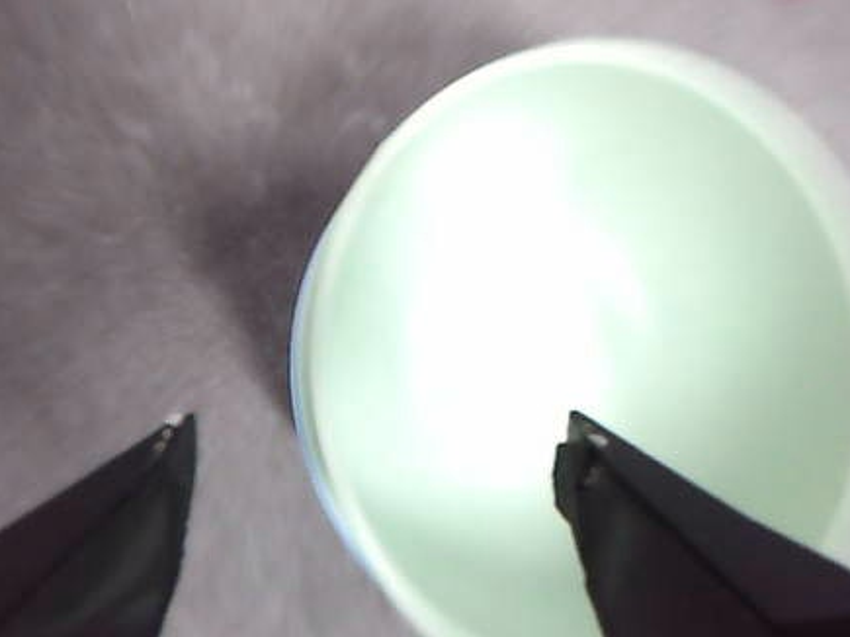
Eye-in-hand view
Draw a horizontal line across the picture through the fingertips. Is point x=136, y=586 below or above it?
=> Point x=136, y=586 appears below the fingertips in the picture.
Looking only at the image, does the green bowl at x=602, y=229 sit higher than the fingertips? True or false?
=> True.
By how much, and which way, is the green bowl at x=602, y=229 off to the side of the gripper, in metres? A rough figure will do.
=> Close to 0.07 metres to the right.
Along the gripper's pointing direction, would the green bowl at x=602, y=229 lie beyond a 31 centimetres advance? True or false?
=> false
